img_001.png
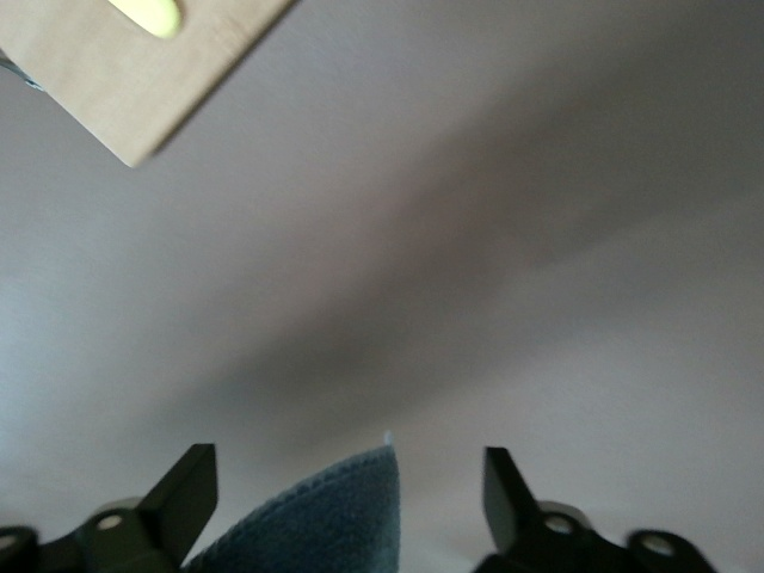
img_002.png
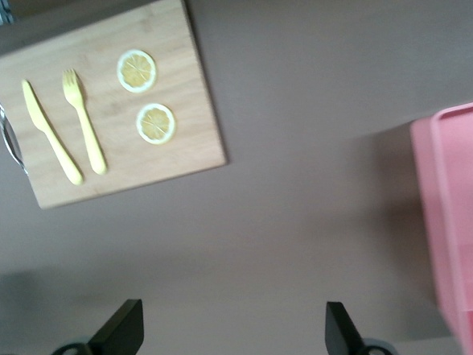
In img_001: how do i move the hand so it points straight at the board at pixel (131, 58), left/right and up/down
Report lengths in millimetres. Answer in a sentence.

To face the board at pixel (131, 58) head-on, the hand should translate 120 millimetres left and 169 millimetres up.

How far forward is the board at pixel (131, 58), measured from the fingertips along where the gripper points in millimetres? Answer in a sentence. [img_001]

Along the gripper's pointing direction, the board at pixel (131, 58) lies ahead of the fingertips by 96 millimetres.

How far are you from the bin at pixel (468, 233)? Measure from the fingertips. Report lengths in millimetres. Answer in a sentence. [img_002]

The distance separating the bin at pixel (468, 233) from the fingertips is 425 millimetres.

